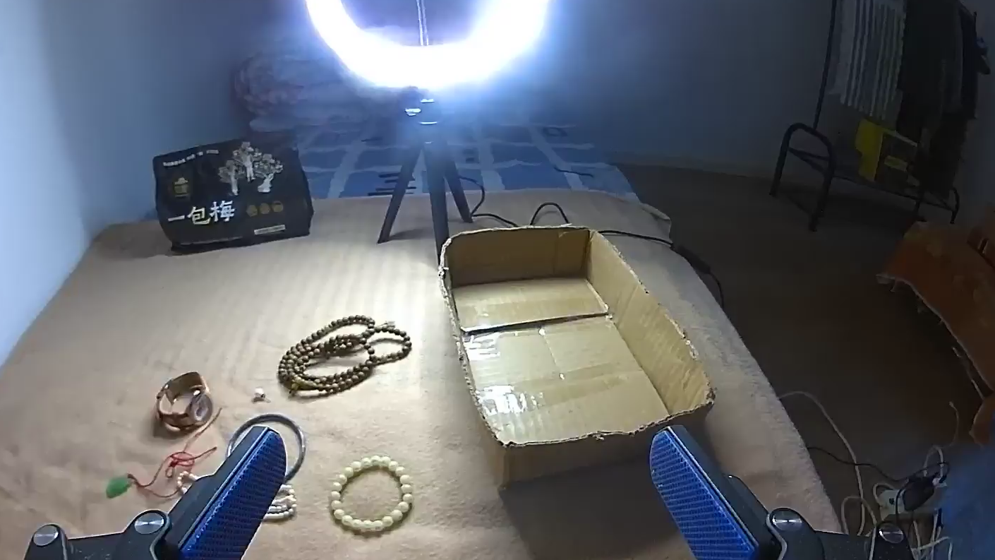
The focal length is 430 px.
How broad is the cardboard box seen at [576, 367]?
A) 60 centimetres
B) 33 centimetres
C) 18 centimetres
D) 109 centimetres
C
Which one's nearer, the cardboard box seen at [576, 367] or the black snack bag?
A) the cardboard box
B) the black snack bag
A
